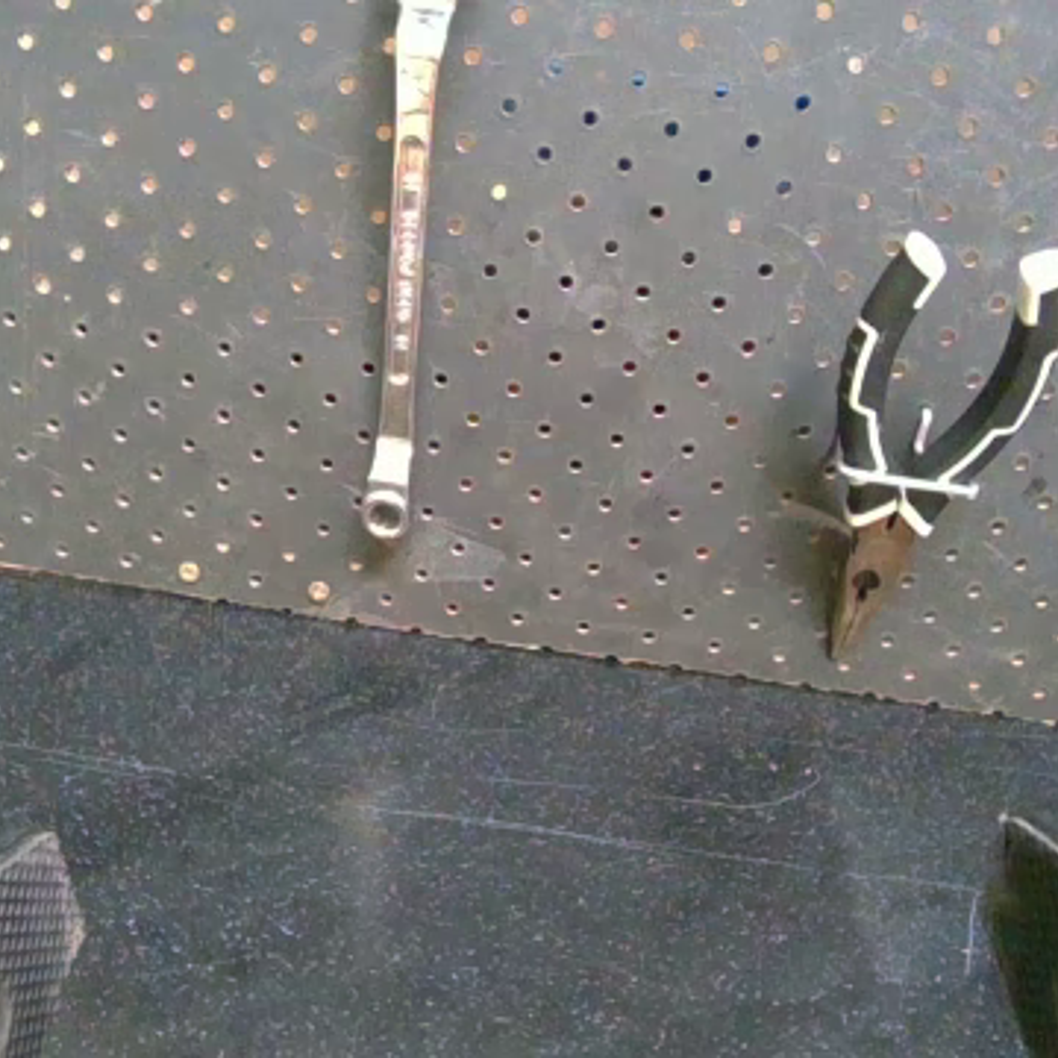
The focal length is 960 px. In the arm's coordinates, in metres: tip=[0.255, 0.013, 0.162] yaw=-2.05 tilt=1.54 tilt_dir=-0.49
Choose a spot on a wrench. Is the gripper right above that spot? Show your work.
Wrench: pixel (421, 92)
Where the gripper would land: below the image
Gap right in the image ≈ -0.049 m
Gap up in the image ≈ 0.247 m
Image right, in the arm's axes = (cos(yaw), sin(yaw)) = (cos(-2.05), sin(-2.05)) = (-0.461, -0.887)
Image up, in the arm's axes = (-sin(yaw), cos(yaw)) = (0.887, -0.461)
Move = gap right × image right + gap up × image up = -0.049 × (-0.461, -0.887) + 0.247 × (0.887, -0.461) = (0.242, -0.070) m
Goal = tip + move = (0.255, 0.013) + (0.242, -0.070) = (0.497, -0.057) m
Distance to move = √(0.242² + (-0.070)²) = 0.252 m
Lined up (within 0.02 m)? 0.252 ≥ 0.02, so no
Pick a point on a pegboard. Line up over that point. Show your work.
Pegboard: pixel (4, 218)
Where the gripper would land: below the image
Gap right in the image ≈ -0.189 m
Gap up in the image ≈ 0.256 m
Image right, in the arm's axes = (cos(yaw), sin(yaw)) = (cos(-2.05), sin(-2.05)) = (-0.461, -0.887)
Image up, in the arm's axes = (-sin(yaw), cos(yaw)) = (0.887, -0.461)
Move = gap right × image right + gap up × image up = -0.189 × (-0.461, -0.887) + 0.256 × (0.887, -0.461) = (0.314, 0.050) m
Goal = tip + move = (0.255, 0.013) + (0.314, 0.050) = (0.569, 0.063) m
Distance to move = √(0.314² + 0.050²) = 0.318 m
Lined up before moving (within 0.02 m)? 0.318 ≥ 0.02, so no
